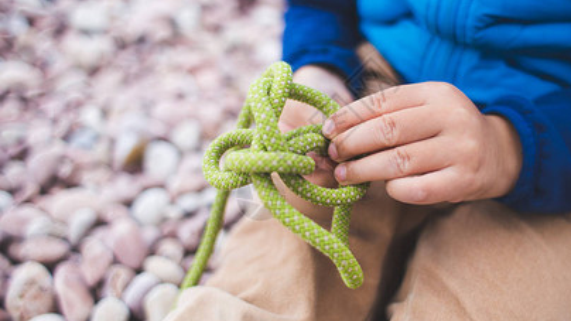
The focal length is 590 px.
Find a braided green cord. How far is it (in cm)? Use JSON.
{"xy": [286, 167], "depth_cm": 29.1}
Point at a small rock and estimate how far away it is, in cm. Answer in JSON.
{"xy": [72, 294], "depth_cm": 41.7}
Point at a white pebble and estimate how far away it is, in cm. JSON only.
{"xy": [160, 303], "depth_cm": 40.9}
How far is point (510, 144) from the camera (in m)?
0.334
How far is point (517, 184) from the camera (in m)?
0.333
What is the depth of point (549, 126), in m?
0.334
